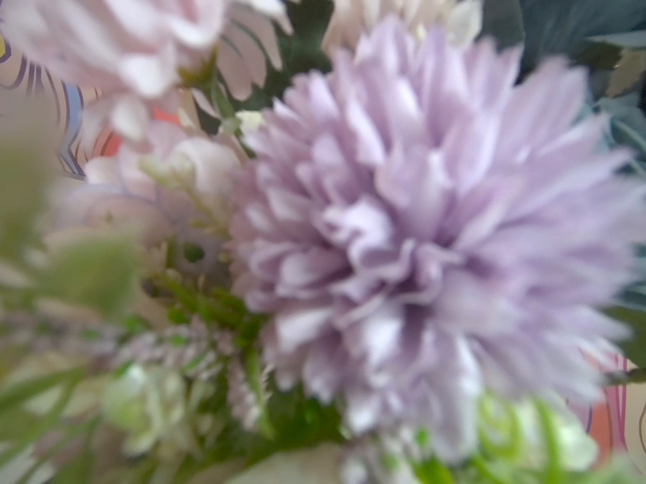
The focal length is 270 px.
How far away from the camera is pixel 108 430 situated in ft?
0.23

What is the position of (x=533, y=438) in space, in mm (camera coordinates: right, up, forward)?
(47, -41, 63)

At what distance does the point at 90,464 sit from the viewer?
0.06m

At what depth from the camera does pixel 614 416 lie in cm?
53.7

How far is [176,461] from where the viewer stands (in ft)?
0.22

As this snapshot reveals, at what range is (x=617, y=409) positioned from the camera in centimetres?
53.7

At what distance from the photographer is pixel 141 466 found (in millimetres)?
66

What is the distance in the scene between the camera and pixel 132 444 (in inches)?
2.54

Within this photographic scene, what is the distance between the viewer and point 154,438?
65 mm

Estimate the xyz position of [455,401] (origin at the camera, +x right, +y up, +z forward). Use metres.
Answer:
(0.026, -0.030, 0.055)

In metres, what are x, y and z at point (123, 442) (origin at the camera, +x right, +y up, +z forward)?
(-0.048, -0.045, 0.064)

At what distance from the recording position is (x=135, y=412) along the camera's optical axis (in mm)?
64
